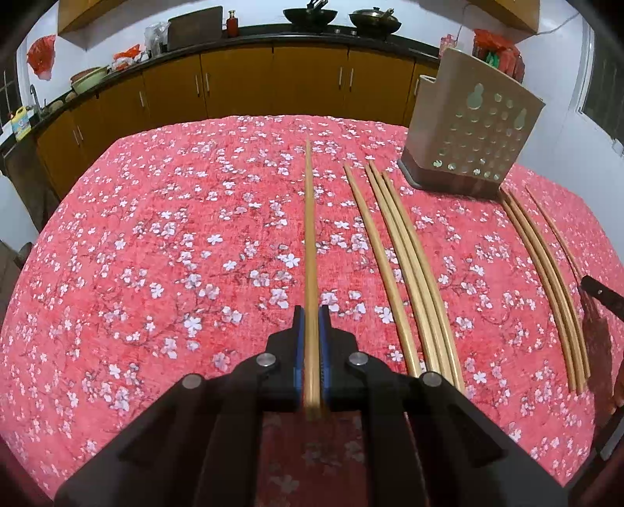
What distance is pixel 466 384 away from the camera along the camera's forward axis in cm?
10.6

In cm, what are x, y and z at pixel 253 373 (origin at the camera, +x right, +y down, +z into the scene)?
(-1.8, 3.7, 6.6)

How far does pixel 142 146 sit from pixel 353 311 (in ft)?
1.172

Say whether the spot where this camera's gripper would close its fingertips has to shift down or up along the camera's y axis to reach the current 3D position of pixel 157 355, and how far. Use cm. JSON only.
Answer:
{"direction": "down", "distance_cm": 2.3}

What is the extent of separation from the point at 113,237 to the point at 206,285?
0.116 metres

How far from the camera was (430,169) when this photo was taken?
201 millimetres

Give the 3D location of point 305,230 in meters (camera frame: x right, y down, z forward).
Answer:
(-0.004, -0.017, 0.168)

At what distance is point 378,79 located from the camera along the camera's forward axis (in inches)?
39.55

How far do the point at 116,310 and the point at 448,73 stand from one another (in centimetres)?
29.9

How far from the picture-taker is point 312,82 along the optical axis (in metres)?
1.022

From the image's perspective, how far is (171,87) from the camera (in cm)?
91.5

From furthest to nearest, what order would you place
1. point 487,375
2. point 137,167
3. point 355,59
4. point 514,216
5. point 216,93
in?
point 216,93 → point 355,59 → point 137,167 → point 514,216 → point 487,375

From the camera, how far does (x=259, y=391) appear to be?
0.200ft

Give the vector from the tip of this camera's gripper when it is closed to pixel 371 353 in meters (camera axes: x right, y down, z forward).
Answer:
(0.033, 0.019, -0.011)

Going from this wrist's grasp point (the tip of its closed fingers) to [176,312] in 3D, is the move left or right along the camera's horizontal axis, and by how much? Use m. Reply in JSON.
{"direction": "left", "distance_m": 0.081}

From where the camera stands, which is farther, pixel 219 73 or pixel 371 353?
pixel 219 73

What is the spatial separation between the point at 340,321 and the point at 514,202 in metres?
0.291

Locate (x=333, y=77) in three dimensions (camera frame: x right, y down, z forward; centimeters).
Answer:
(11.8, -92.7, 100.2)

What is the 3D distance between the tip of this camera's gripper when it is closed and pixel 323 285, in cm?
2.3

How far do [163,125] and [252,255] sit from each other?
147.9cm

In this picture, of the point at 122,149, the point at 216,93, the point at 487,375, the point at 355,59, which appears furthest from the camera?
the point at 216,93

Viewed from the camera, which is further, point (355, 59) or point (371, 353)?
point (355, 59)

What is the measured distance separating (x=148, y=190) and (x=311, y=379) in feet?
0.756

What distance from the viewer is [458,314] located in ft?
0.445

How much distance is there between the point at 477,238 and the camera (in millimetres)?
180

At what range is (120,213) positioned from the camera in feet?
0.578

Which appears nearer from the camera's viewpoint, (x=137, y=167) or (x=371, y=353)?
(x=371, y=353)
